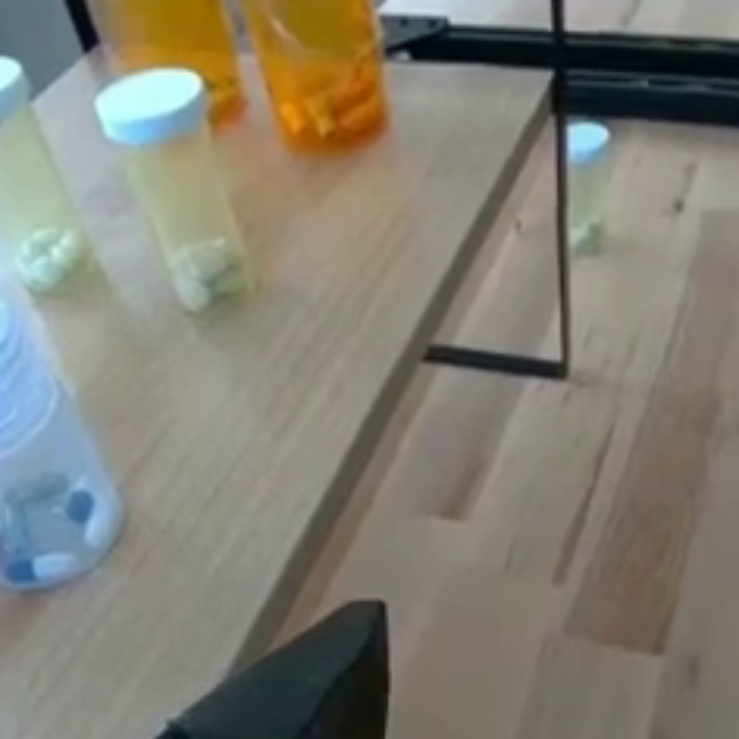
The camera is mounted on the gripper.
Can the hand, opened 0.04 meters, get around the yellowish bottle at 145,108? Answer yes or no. yes
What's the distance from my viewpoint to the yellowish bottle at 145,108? It's roughly 24.8 centimeters from the lens.
